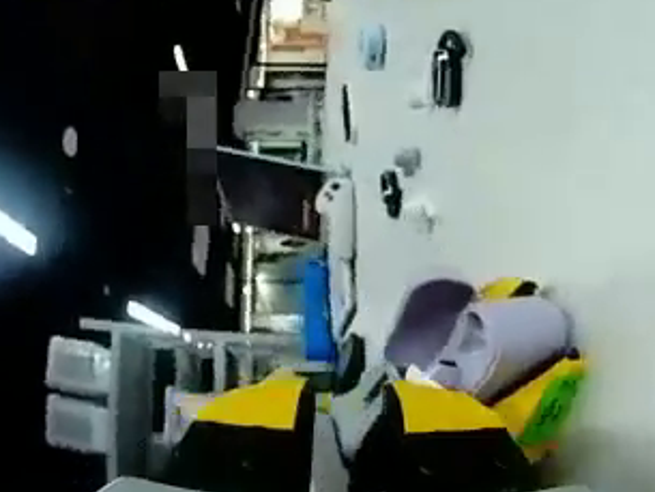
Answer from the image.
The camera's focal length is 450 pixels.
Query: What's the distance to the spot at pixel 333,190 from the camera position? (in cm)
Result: It's roughly 71.8 cm from the lens.
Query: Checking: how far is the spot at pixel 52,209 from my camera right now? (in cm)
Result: Maybe 287.2 cm.
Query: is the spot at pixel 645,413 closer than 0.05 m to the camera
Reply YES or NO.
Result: NO.
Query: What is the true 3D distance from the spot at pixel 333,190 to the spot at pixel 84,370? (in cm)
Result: Roughly 211.7 cm in a straight line.
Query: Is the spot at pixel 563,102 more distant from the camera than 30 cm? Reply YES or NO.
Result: NO.
